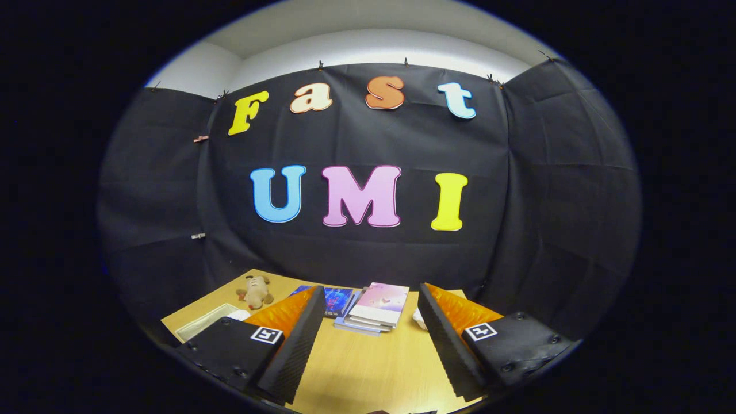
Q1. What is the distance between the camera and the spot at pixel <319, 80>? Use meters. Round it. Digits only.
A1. 0.77

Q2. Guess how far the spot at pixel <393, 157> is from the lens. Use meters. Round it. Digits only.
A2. 0.83

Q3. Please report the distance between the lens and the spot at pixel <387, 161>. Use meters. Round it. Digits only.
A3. 0.83

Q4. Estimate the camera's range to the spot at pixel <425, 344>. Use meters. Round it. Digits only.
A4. 0.44

